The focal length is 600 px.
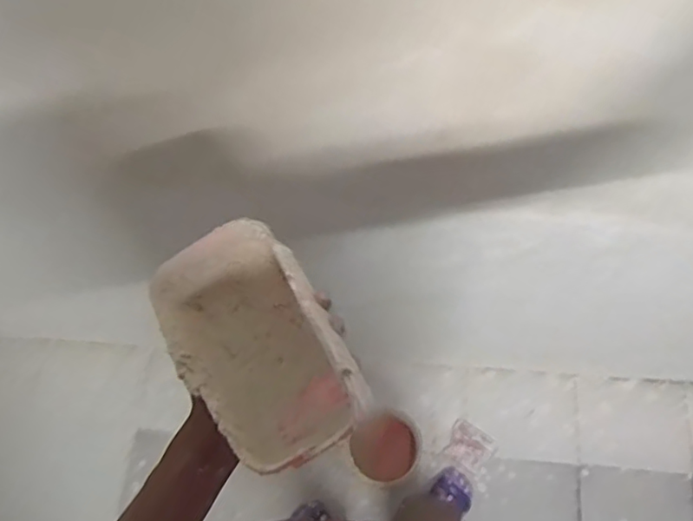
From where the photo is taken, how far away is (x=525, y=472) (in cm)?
155.9

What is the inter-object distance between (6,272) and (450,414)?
50.09 inches

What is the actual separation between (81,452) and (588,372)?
58.06 inches

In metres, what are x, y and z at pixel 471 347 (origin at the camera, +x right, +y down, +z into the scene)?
(0.333, 0.232, 1.593)

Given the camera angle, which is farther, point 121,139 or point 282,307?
point 121,139

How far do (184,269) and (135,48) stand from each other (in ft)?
0.788

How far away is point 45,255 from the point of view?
168.4 cm

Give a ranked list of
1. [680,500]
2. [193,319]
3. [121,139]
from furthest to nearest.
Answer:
[680,500]
[121,139]
[193,319]

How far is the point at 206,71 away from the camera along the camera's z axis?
1.992 feet

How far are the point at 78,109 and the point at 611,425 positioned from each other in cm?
148.5

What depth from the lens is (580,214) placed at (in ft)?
2.450

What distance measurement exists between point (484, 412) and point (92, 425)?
45.10 inches

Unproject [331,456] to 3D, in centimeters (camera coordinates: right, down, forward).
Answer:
(-3.7, 49.7, 153.7)

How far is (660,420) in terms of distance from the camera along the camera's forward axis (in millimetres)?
1580

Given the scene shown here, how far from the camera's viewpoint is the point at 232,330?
52.2 cm

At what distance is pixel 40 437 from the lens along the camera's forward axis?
1.795m

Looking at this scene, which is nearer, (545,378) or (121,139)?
(121,139)

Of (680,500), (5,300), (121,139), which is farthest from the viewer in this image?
(5,300)

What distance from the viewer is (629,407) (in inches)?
62.56

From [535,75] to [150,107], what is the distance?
1.306 feet

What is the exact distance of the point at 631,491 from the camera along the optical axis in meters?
1.525

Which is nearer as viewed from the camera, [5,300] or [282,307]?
[282,307]

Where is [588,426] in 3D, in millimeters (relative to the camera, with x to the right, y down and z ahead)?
(643, 441, 1578)
